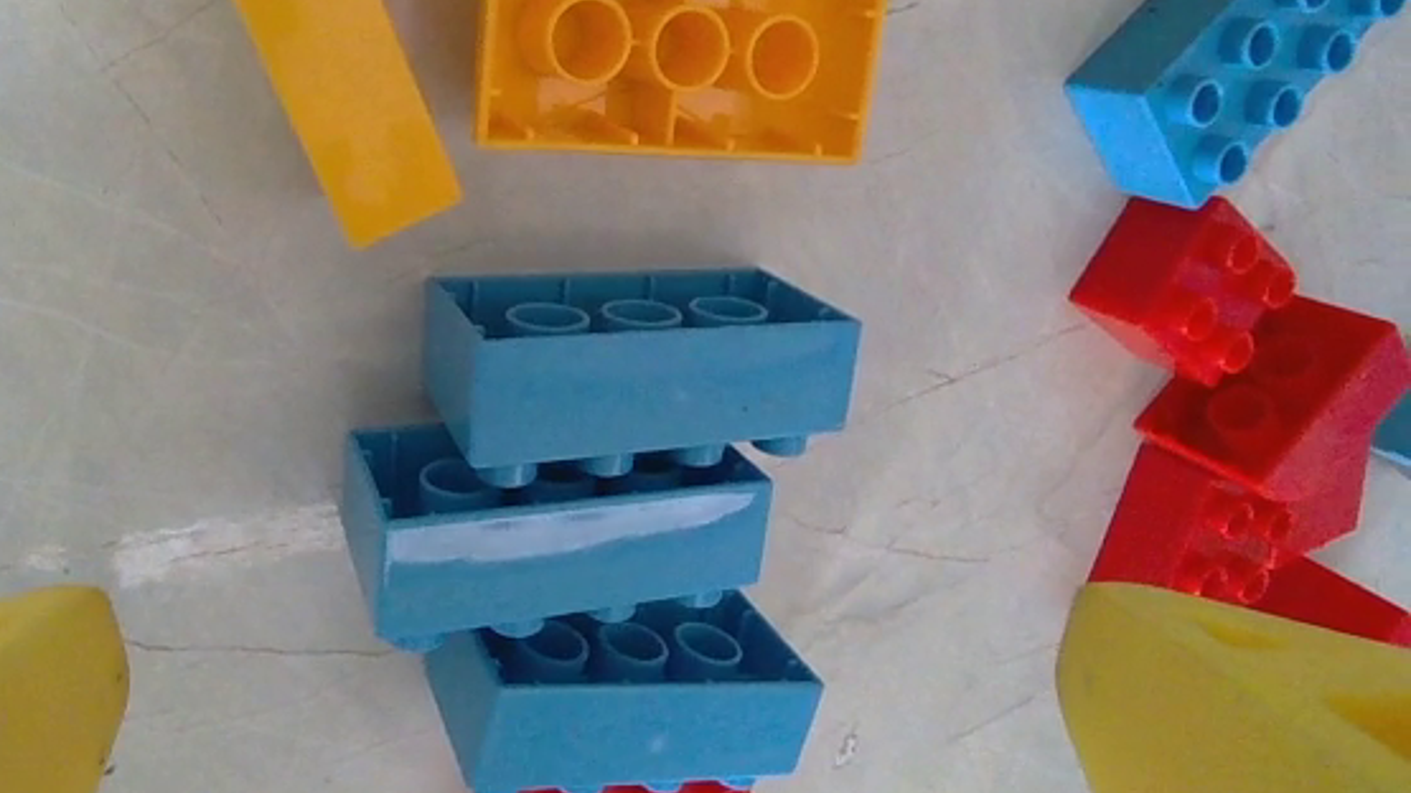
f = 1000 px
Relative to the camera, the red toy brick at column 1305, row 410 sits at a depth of 21.3 cm.
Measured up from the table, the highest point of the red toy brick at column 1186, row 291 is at 2.4 cm.
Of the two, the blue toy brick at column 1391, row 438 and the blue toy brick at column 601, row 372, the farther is the blue toy brick at column 1391, row 438.
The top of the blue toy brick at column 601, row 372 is 3.2 cm above the table.
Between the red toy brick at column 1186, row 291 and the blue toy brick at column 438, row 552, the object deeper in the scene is the red toy brick.
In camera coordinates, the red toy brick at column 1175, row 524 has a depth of 23.0 cm.
